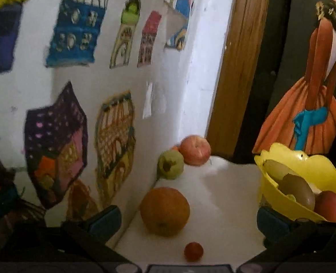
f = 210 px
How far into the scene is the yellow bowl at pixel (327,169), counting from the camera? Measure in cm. 32.5
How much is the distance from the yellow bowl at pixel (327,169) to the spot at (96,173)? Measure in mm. 403
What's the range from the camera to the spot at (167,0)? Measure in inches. 8.8
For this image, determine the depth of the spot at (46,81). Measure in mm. 94
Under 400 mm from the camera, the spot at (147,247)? yes
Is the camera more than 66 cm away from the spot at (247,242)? no
